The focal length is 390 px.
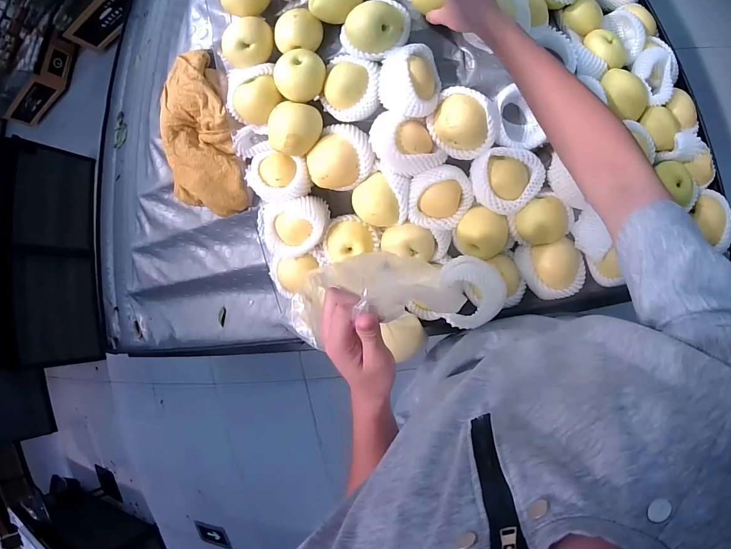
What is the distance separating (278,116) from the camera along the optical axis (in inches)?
20.65

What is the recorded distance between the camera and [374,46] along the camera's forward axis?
0.480m

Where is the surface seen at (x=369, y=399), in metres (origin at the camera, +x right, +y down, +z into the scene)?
(0.003, 0.126, 0.376)

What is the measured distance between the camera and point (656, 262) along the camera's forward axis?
0.235 meters

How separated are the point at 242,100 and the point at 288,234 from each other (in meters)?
0.225

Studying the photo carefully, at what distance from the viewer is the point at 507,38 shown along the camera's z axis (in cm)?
34.4

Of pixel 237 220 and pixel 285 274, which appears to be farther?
pixel 237 220

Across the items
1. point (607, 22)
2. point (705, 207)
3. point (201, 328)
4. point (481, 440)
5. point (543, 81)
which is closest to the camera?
point (481, 440)

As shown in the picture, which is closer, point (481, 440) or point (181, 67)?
point (481, 440)

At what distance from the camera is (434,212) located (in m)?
0.570

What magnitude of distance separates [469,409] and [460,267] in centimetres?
24.9

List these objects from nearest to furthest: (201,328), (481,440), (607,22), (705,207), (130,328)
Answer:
(481,440) < (705,207) < (607,22) < (201,328) < (130,328)

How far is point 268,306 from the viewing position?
2.566ft

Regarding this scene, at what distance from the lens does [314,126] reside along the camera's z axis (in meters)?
0.542

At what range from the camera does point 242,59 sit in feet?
1.668

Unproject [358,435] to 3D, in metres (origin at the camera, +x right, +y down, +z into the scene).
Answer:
(-0.009, 0.184, 0.415)

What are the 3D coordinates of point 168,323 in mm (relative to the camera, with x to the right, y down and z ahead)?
(-500, 128, 885)

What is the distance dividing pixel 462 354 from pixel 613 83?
0.473 metres

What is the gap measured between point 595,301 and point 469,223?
0.257 meters

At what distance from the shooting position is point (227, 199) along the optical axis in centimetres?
64.1

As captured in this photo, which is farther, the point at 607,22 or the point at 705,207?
the point at 607,22

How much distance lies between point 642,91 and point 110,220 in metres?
1.329

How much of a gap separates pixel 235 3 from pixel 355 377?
55.5cm
